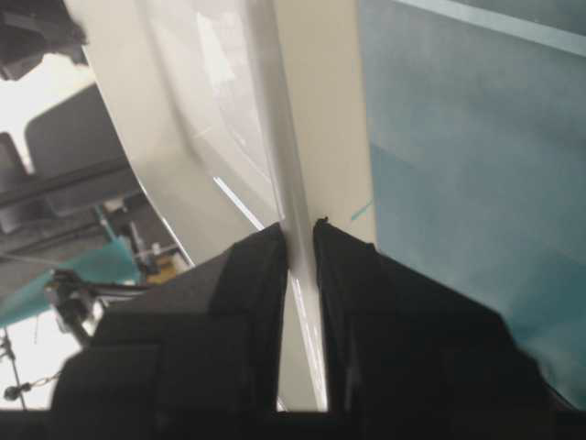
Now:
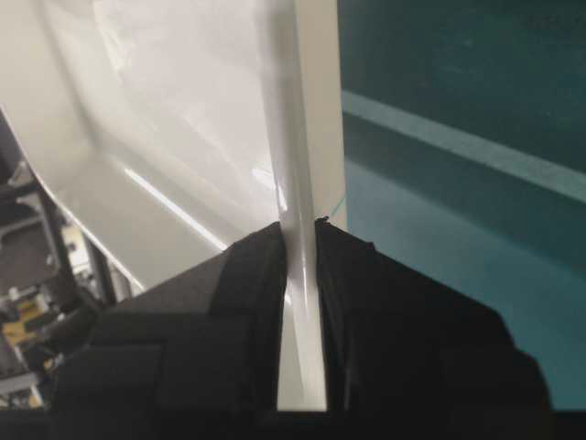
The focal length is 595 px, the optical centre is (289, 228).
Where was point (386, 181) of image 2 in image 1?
out of view
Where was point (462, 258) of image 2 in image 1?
out of view
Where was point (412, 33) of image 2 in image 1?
out of view
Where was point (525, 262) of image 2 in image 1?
out of view
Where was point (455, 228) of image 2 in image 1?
out of view
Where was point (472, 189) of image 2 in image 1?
out of view
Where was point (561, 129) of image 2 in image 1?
out of view
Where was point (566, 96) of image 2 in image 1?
out of view
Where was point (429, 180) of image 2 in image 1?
out of view
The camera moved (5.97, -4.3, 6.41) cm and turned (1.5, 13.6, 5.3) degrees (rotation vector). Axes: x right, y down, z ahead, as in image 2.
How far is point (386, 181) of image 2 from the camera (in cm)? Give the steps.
Match in image 1: out of view, so can't triangulate
Depth by eye ≈ 30.7 cm
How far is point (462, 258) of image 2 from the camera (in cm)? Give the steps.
Match in image 1: out of view, so can't triangulate
Depth by eye ≈ 28.8 cm
